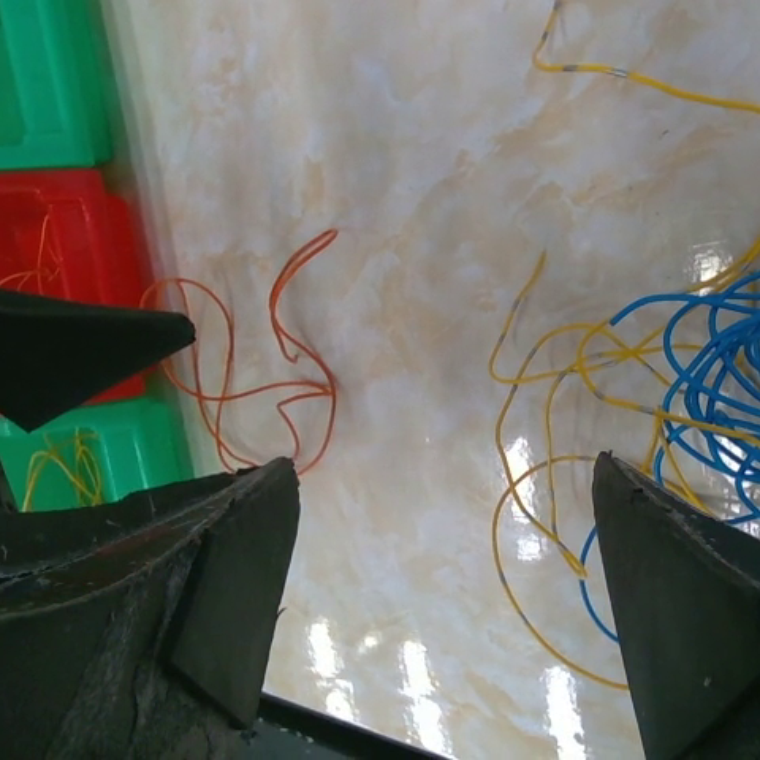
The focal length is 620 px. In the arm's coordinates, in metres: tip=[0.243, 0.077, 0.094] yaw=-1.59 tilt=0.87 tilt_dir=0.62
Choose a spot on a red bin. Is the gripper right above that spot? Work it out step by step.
Red bin: pixel (35, 238)
Where the gripper would land: (587, 403)
Error right in the image: about -0.386 m
Error up in the image: about 0.058 m
Image right, in the arm's axes = (cos(yaw), sin(yaw)) = (cos(-1.59), sin(-1.59)) = (-0.019, -1.000)
Image up, in the arm's axes = (-sin(yaw), cos(yaw)) = (1.000, -0.019)
Move = error right * image right + error up * image up = -0.386 * (-0.019, -1.000) + 0.058 * (1.000, -0.019) = (0.065, 0.385) m
Goal = tip + move = (0.243, 0.077) + (0.065, 0.385) = (0.308, 0.462) m
Distance to move = sqrt(0.065^2 + 0.385^2) = 0.390 m
Lined up (within 0.02 m)? 0.390 >= 0.02, so no
